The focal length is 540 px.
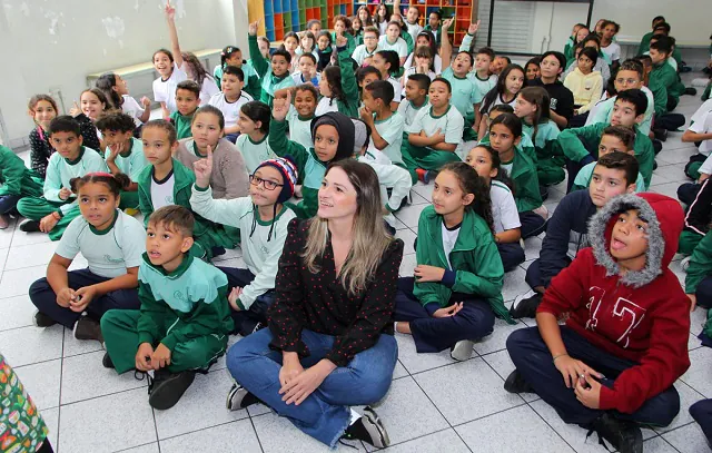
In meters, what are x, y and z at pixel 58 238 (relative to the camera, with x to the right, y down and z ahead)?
(-1.92, 0.08, 3.47)

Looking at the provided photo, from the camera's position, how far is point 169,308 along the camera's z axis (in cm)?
226

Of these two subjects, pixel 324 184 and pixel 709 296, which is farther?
pixel 709 296

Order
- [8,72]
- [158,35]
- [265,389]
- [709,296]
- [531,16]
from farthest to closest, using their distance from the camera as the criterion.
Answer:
[531,16] → [158,35] → [8,72] → [709,296] → [265,389]

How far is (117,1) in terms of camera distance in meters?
6.49

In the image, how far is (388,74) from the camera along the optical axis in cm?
566

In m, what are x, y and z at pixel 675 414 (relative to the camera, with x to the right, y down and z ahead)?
(1.13, 0.67, 1.91)

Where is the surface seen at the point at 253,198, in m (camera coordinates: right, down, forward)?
(-0.46, -0.13, 2.42)

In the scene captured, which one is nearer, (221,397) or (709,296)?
(221,397)

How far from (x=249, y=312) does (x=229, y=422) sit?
563mm

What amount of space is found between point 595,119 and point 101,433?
3.79 m

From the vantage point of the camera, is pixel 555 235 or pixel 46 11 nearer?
pixel 555 235

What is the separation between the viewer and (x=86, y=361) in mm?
2412

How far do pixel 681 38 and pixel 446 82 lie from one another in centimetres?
685

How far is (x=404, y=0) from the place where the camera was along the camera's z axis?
10.4m

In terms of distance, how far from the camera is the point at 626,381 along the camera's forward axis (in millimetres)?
1811

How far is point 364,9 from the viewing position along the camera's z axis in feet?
26.4

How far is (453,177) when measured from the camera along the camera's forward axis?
7.81 feet

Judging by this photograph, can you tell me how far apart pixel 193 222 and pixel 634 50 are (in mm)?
9228

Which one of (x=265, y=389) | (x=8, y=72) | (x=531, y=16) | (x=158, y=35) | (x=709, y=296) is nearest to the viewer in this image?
(x=265, y=389)

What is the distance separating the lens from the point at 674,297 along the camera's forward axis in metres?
1.83

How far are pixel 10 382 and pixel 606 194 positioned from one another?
8.01 ft

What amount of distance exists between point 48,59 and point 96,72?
0.69 meters
